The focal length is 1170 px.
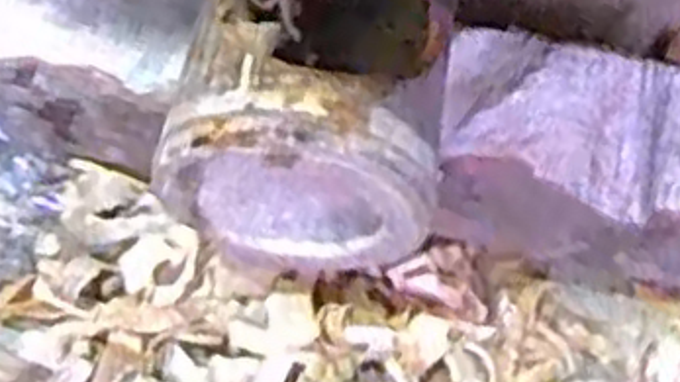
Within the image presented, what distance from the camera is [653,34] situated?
0.443m

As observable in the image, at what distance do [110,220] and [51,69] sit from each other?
0.185ft

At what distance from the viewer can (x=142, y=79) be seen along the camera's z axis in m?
0.358

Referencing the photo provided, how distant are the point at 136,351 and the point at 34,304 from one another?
0.122 ft

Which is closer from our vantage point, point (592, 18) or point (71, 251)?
point (71, 251)

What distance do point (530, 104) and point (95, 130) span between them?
137mm

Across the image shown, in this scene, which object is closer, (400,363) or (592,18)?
(400,363)

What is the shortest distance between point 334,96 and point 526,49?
0.369 ft

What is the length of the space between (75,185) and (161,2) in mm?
71

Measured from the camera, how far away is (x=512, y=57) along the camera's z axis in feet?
1.234

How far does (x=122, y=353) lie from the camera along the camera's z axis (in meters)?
0.371

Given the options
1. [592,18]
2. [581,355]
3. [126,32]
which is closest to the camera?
[126,32]

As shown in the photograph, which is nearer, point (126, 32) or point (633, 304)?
point (126, 32)

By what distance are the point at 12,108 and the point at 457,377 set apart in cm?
16.4

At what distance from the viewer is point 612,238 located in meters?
0.373

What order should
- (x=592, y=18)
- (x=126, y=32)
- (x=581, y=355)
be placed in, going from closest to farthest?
(x=126, y=32) < (x=581, y=355) < (x=592, y=18)

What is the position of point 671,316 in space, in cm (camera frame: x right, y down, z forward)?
(11.2, 4.2, 40.1)

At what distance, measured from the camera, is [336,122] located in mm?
283

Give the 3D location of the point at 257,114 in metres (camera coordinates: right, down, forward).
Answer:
(-0.020, -0.019, 0.282)

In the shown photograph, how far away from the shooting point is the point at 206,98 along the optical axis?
11.52 inches

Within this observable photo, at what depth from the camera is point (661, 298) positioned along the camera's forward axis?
1.337 feet

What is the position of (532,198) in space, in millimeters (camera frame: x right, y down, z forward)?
(60, 2, 365)

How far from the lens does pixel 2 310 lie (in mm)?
373
